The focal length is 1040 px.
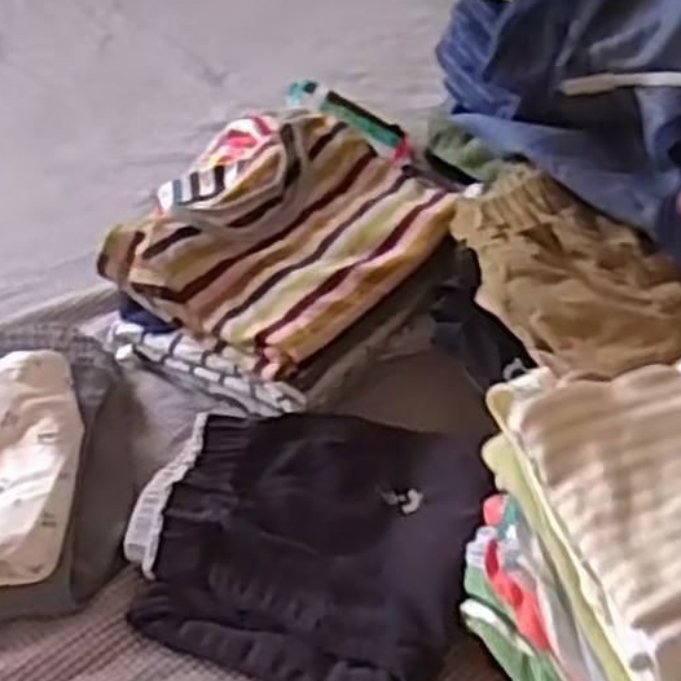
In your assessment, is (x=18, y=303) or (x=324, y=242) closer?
(x=324, y=242)

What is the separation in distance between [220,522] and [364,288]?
8.19 inches

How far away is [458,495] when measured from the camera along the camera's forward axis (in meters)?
0.69

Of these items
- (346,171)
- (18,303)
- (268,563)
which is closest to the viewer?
(268,563)

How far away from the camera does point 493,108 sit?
0.84m

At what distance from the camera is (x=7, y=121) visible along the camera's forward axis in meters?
1.23

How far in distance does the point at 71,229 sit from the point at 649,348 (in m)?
0.59

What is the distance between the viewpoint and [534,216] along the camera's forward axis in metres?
0.74

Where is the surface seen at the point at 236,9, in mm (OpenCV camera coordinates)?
(-129, -419, 1326)

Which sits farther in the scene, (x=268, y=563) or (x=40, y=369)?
(x=40, y=369)

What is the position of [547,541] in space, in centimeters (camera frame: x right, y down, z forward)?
(11.6, 11.3, 57.7)

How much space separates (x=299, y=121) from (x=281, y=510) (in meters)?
0.34

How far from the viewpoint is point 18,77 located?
1.30 metres

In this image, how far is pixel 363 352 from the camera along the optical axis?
823 millimetres

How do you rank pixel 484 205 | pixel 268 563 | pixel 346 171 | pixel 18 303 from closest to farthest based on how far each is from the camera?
1. pixel 268 563
2. pixel 484 205
3. pixel 346 171
4. pixel 18 303

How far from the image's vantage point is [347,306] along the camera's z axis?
0.78 meters

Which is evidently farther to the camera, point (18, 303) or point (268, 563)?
point (18, 303)

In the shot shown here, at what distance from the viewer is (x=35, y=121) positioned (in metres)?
1.22

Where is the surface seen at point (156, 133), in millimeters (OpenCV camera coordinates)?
(-194, -222, 1141)

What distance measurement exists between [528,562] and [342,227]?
1.133 ft

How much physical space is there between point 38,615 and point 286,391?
218mm

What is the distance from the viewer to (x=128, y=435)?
2.651 ft

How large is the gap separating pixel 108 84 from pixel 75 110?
57 mm
